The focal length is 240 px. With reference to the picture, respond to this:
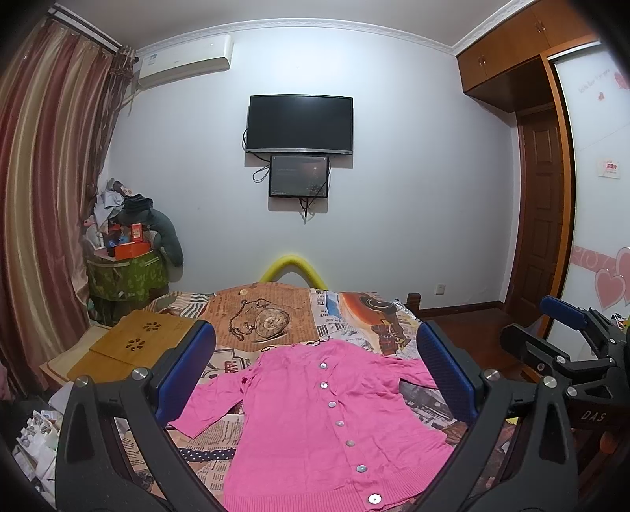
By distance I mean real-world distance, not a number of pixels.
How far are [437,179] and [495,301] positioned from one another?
4.856 feet

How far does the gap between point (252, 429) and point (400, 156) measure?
6.048 feet

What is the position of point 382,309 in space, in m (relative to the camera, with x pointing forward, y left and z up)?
(0.932, -0.265, -0.219)

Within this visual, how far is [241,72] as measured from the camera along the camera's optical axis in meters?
1.424

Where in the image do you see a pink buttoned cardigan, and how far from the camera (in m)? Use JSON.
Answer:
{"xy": [315, 425], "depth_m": 0.348}

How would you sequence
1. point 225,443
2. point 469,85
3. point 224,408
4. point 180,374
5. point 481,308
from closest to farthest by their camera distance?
point 180,374
point 225,443
point 224,408
point 469,85
point 481,308

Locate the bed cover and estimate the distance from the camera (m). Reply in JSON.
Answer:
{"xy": [275, 314], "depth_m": 0.863}

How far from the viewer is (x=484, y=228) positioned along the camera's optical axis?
1.834 metres

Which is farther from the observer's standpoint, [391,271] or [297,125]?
[391,271]

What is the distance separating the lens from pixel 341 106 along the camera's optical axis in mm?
1476

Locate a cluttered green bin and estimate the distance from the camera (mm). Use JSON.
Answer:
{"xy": [126, 271], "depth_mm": 1219}

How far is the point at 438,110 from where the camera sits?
5.189 feet

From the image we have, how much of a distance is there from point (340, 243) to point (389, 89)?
130.4 cm

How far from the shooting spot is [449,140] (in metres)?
1.642

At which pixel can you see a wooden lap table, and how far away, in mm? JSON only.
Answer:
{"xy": [134, 346], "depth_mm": 615}

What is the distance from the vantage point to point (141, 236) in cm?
134.3

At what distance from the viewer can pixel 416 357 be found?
56.2 cm

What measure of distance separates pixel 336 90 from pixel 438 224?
1.320 m

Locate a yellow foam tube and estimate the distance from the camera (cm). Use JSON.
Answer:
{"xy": [291, 261], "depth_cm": 173.9}

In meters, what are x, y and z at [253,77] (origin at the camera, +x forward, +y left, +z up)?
(1.442, 0.473, 1.346)

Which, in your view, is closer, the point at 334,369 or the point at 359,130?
the point at 334,369

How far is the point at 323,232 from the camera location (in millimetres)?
1738
